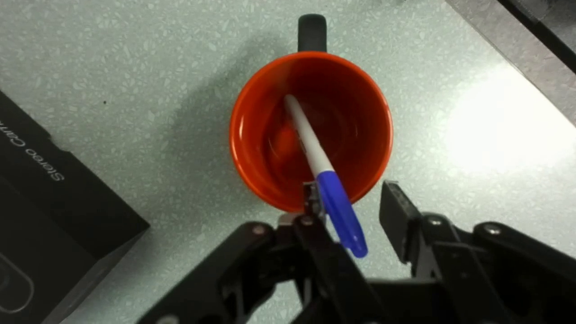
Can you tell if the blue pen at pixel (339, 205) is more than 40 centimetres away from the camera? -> No
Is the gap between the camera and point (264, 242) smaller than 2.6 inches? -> No
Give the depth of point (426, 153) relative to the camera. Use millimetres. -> 266 millimetres
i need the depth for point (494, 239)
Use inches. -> 4.4 inches
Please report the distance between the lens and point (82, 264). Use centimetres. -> 20.7 centimetres
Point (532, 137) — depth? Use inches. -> 10.2 inches
